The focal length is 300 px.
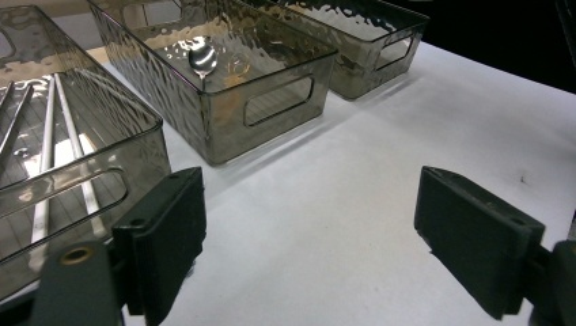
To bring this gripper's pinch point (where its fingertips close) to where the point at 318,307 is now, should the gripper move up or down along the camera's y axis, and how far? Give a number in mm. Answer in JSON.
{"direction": "down", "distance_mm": 84}

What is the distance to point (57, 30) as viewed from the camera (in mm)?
275

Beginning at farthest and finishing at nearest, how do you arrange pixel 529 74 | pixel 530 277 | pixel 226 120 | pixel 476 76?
pixel 529 74 → pixel 476 76 → pixel 226 120 → pixel 530 277

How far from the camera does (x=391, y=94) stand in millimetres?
393

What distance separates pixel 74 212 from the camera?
8.44 inches

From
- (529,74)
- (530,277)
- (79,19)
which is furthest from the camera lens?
(529,74)

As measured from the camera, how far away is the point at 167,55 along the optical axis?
0.408m

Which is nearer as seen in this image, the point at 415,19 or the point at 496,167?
the point at 496,167

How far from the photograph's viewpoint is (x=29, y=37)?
31.2 cm

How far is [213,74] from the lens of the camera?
38.0 cm

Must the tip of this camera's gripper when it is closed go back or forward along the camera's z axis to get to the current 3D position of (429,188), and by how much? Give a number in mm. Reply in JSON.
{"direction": "back", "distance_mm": 23}

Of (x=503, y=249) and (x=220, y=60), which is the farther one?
(x=220, y=60)

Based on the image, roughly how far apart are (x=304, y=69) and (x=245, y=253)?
0.166 m

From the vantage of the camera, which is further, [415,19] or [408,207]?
[415,19]

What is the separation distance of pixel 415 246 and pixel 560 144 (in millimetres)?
268

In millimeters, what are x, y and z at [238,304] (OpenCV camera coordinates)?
(-31, 89, 184)

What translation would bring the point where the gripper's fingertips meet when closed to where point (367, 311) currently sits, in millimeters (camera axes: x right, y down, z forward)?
(42, 88, 75)

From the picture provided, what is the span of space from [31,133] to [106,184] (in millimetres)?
106

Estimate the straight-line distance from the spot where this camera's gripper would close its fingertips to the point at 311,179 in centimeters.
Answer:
15.5

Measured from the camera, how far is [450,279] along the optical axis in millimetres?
210

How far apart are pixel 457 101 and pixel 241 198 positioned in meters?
0.328

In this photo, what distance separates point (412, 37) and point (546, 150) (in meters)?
0.208

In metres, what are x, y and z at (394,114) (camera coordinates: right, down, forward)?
(0.130, -0.059, 0.358)

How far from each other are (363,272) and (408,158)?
14.3cm

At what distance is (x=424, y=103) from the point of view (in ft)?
1.254

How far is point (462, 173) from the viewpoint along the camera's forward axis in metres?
0.293

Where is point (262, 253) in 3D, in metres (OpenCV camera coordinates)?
(-0.018, 0.064, 0.211)
